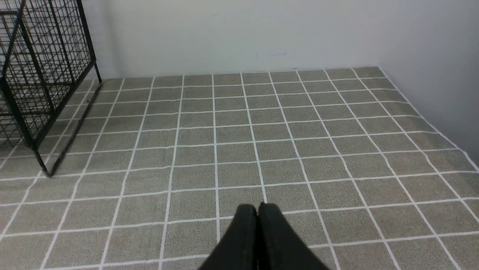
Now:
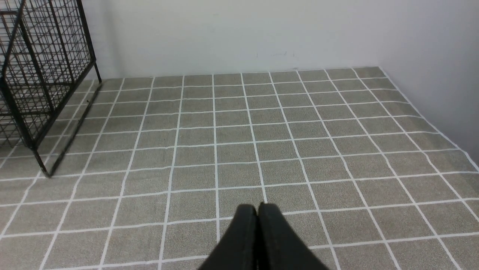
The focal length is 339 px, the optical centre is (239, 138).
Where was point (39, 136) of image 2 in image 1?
[40, 136]
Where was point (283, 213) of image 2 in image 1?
[283, 212]
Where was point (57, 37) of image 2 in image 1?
[57, 37]
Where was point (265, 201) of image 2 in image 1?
[265, 200]
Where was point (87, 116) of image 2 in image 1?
[87, 115]
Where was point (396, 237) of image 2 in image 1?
[395, 237]
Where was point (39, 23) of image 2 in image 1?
[39, 23]
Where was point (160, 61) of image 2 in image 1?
[160, 61]
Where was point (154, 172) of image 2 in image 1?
[154, 171]
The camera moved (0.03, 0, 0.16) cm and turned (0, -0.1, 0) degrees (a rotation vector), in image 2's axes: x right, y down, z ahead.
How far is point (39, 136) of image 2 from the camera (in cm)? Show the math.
Match in image 1: (40, 136)
Lens distortion: small
With the camera's turn undone = (40, 136) rotated by (0, 0.1, 0) degrees = (41, 136)
Shift in x = 41 - 39 = 2 px, too small to triangulate
Depth by eye ≈ 36.0 cm
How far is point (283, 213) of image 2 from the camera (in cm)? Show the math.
Match in image 1: (283, 212)
Lens distortion: small
With the camera's turn undone = (283, 212) rotated by (0, 0.1, 0) degrees = (284, 212)
Shift in x = 284 - 283 = 1 px, too small to triangulate
Depth by eye ≈ 33.7 cm
